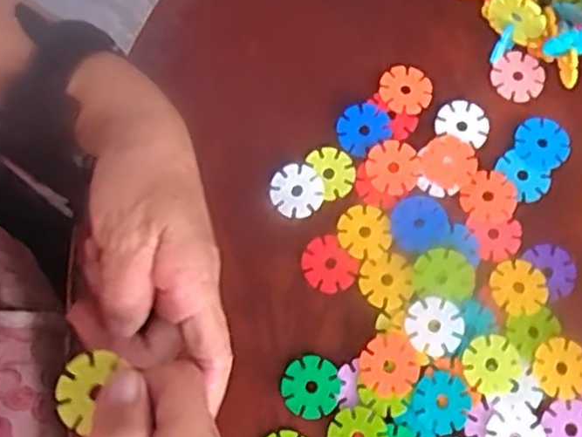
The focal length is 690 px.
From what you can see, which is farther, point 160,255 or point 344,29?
point 344,29

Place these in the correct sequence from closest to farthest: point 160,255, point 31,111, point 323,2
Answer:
point 160,255, point 31,111, point 323,2

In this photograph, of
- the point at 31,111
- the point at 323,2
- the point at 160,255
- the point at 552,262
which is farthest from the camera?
the point at 323,2

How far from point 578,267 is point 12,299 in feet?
1.075

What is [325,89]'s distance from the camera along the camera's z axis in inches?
16.50

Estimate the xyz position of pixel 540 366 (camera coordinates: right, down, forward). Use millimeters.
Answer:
(135, 80, 375)

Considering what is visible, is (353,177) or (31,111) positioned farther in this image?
(353,177)

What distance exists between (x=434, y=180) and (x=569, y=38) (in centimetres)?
10.6

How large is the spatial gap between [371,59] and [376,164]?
69mm

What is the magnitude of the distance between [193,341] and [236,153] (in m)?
0.137

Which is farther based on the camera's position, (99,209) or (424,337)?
(424,337)

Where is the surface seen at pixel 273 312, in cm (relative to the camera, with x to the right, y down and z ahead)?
(-1.0, 5.3, 38.8)

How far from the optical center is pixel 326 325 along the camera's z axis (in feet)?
1.268

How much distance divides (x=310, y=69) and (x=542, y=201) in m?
0.160

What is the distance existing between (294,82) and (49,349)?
0.705 feet

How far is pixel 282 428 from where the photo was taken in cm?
37.5

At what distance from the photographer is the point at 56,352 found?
40.6 cm

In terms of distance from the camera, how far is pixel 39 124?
353mm

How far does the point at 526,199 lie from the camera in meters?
0.402

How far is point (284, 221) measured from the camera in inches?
15.80

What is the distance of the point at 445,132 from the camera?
1.351 feet

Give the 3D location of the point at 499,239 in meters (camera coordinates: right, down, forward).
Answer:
(0.120, 0.012, 0.396)

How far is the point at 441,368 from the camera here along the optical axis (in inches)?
14.76
